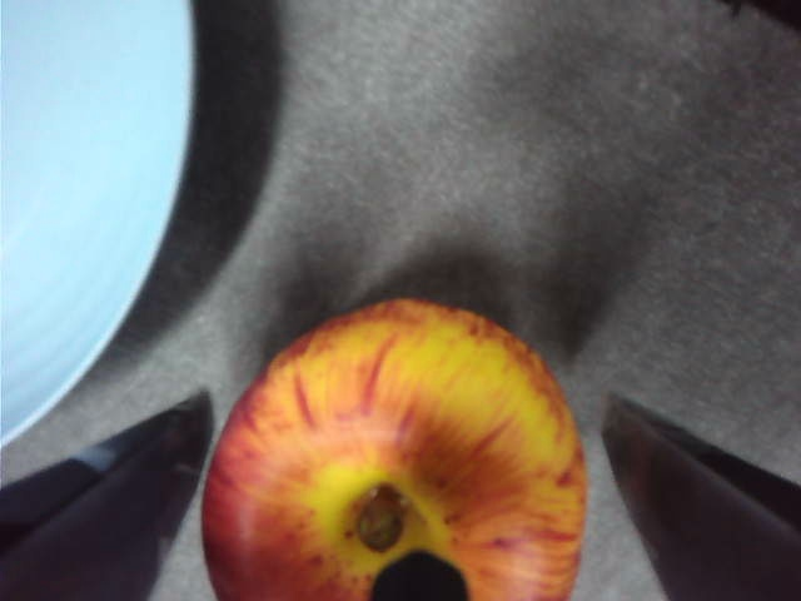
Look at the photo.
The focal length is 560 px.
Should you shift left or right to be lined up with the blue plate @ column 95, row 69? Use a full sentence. With the gripper as reference, the blue plate @ column 95, row 69 sits to the left.
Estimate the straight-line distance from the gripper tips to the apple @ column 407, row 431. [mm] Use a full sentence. The apple @ column 407, row 431 sits 49 millimetres from the gripper's fingertips.
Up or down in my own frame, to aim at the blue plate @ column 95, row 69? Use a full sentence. To point right at the blue plate @ column 95, row 69, the image-frame shift for the gripper is up.
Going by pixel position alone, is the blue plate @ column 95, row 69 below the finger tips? No.
